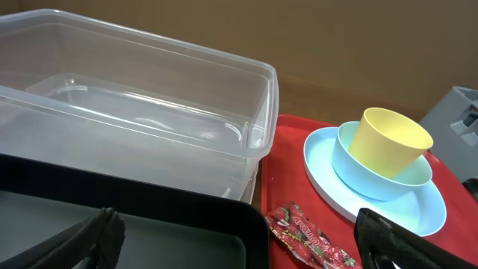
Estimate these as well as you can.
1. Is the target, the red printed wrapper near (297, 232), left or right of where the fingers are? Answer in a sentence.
The side of the gripper that the red printed wrapper near (297, 232) is on is the right.
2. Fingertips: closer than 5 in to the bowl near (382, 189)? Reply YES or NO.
NO.
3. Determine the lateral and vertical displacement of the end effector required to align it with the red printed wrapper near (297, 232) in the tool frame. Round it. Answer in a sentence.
To center the red printed wrapper near (297, 232) on the tool axis, the gripper moves 6 cm right and 12 cm down.
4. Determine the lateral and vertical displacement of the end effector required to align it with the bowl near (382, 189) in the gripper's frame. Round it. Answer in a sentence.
The in-plane displacement from the gripper axis to the bowl near (382, 189) amounts to 17 cm right and 11 cm down.
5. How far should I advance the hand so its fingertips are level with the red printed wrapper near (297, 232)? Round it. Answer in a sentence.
Moving straight along its axis, the tool tip reaches the level of the red printed wrapper near (297, 232) after 10 cm.
